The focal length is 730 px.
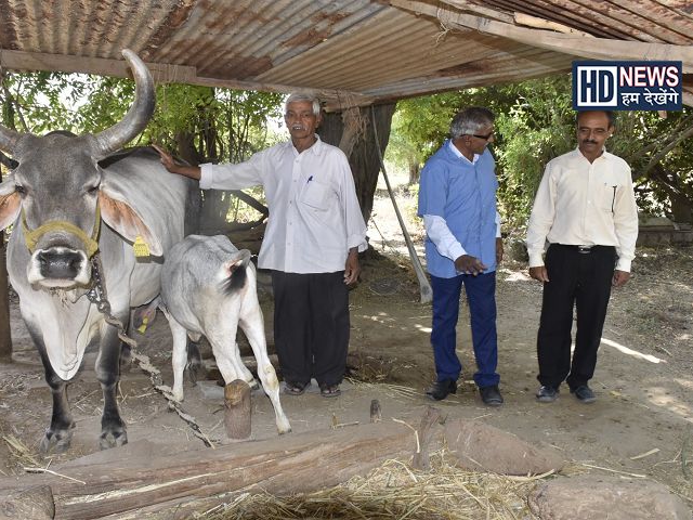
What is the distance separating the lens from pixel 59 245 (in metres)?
3.33

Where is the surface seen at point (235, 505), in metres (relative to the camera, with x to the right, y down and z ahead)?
(-0.49, 1.08, 3.20)

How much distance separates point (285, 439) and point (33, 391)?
2443mm

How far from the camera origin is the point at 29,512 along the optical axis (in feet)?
8.72

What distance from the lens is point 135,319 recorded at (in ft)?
17.5

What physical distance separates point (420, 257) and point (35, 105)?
6.33 m

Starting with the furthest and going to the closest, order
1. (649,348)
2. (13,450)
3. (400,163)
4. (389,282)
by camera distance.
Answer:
1. (400,163)
2. (389,282)
3. (649,348)
4. (13,450)

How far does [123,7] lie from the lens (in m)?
3.96

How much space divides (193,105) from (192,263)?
4.79m

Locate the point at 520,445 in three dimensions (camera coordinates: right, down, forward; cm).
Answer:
(87, 93, 371)

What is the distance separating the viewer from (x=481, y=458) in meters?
3.69

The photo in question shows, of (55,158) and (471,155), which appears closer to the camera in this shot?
(55,158)

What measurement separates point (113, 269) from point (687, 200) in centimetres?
1186

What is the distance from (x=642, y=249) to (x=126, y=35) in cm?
944

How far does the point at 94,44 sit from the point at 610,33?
10.4ft

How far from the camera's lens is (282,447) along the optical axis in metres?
3.31

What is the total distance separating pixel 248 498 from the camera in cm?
323

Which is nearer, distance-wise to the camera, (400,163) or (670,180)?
(670,180)

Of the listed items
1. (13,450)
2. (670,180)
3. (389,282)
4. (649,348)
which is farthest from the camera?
(670,180)

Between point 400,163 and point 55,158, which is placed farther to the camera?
point 400,163

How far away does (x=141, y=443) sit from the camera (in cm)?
352

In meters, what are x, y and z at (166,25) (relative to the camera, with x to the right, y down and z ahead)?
(-1.08, -1.40, 4.32)

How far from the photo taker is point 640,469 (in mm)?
4039
